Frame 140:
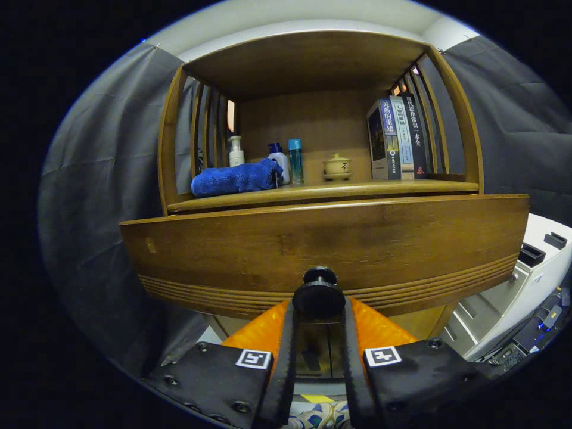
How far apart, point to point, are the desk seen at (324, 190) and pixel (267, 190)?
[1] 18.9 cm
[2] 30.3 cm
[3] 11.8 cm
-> [3]
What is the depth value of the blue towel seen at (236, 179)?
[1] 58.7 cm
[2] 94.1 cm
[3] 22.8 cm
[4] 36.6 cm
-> [4]
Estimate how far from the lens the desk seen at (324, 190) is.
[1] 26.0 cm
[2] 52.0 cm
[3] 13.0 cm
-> [1]
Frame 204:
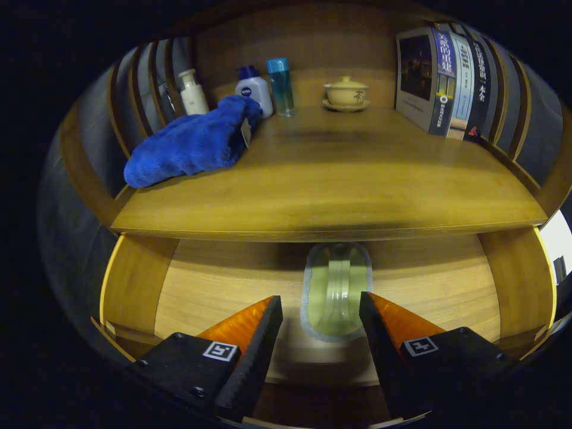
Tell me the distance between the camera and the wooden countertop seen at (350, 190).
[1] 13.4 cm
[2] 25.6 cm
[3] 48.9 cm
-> [1]
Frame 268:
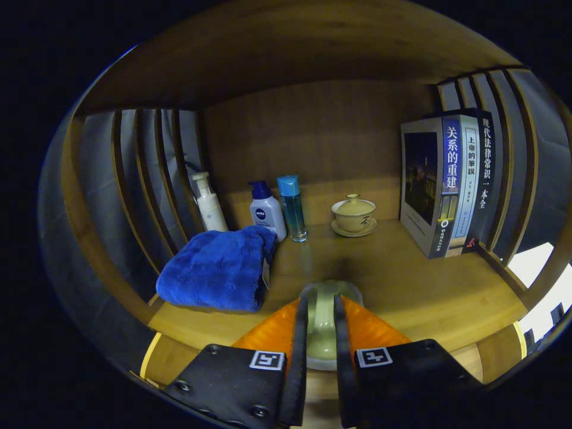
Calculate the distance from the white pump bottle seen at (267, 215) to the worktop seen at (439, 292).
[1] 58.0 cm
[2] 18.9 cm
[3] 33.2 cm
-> [3]
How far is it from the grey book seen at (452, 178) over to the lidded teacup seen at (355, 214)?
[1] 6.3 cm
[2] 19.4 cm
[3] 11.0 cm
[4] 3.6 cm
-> [2]
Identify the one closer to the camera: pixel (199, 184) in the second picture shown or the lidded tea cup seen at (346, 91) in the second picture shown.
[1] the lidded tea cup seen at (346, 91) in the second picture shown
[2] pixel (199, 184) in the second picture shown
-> [2]
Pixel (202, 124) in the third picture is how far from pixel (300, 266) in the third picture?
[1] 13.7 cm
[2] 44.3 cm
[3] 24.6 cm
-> [2]
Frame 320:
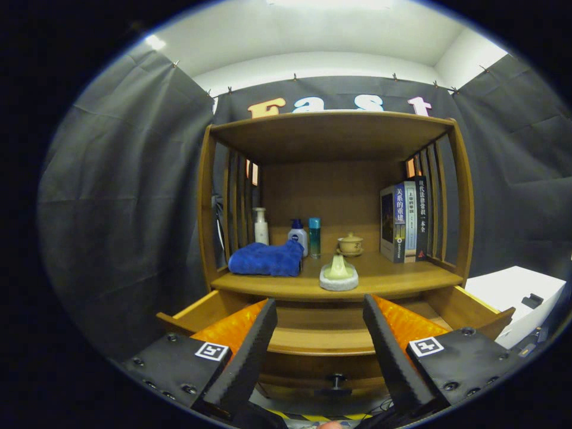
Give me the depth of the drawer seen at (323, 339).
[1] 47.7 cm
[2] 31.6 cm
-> [2]
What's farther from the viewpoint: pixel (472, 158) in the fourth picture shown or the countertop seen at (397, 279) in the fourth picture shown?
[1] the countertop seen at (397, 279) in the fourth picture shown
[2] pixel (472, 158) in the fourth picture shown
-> [2]
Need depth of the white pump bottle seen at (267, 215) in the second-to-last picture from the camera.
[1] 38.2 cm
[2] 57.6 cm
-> [1]
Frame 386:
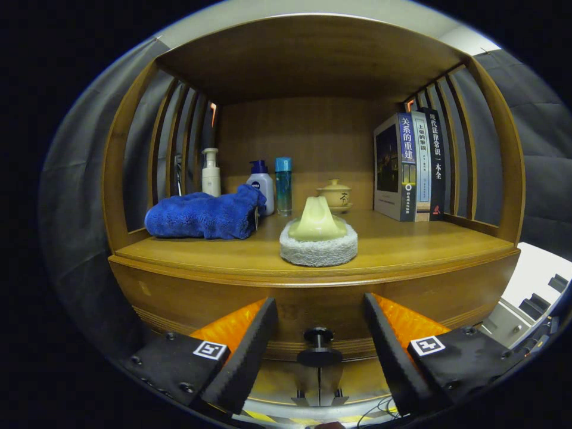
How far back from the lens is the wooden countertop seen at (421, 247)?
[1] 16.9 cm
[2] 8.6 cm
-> [1]
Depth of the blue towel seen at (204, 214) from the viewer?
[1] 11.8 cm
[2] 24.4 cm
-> [2]
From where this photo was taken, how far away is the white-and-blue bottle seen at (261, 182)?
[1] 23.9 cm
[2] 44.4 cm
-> [2]
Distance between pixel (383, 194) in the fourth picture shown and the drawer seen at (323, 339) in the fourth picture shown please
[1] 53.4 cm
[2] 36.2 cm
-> [1]
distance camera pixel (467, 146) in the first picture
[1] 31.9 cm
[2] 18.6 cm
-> [2]
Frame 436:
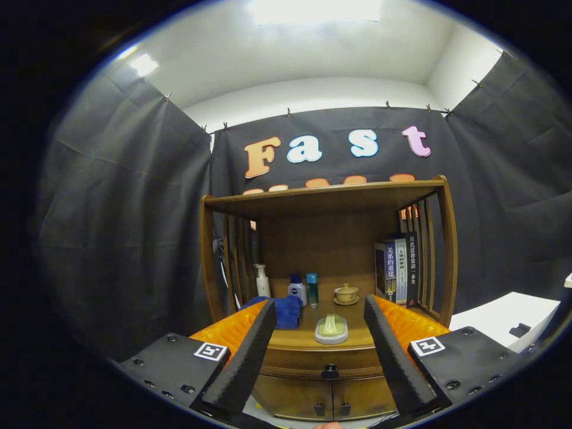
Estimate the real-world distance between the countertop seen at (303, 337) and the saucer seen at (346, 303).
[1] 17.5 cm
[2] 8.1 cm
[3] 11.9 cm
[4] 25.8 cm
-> [4]
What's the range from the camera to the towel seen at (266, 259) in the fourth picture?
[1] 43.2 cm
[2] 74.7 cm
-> [1]
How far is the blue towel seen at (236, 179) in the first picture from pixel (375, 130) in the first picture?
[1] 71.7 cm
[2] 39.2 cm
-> [2]
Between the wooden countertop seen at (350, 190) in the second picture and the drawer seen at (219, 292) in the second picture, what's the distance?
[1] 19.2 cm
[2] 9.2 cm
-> [1]
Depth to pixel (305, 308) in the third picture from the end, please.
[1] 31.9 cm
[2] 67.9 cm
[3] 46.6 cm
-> [3]
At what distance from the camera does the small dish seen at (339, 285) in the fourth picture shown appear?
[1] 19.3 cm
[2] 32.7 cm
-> [2]
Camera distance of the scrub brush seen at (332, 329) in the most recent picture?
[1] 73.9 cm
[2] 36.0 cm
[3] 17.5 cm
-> [2]
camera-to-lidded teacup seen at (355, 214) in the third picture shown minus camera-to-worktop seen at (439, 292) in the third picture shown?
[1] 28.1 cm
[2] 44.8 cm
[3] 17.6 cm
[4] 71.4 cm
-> [3]
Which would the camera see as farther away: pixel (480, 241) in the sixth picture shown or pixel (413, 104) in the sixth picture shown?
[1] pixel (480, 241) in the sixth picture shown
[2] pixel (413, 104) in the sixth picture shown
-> [2]
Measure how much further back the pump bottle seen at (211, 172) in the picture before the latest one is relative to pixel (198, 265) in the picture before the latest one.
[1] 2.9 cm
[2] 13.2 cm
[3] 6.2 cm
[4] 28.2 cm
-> [4]
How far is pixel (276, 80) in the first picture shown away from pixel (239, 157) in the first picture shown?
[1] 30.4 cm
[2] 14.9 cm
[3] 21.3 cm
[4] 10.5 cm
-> [1]
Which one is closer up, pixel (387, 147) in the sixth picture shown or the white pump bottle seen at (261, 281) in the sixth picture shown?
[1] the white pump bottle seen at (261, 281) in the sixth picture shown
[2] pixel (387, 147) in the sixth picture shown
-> [1]
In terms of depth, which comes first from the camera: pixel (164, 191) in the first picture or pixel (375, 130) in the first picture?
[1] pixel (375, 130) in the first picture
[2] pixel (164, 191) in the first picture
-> [2]
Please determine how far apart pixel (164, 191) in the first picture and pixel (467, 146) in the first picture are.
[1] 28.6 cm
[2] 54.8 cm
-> [2]
